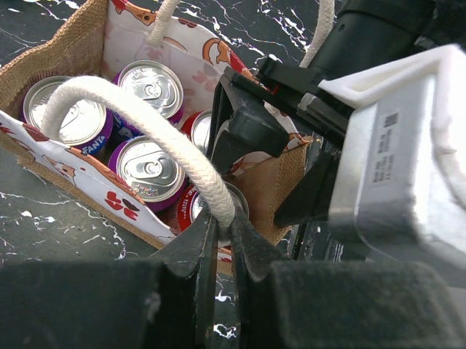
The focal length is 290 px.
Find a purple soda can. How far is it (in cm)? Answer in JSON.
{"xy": [156, 177], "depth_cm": 22.3}
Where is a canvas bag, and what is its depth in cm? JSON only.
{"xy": [103, 38], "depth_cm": 23.9}
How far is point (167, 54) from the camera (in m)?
0.263
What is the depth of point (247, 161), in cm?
31.3
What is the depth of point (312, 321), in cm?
3.0
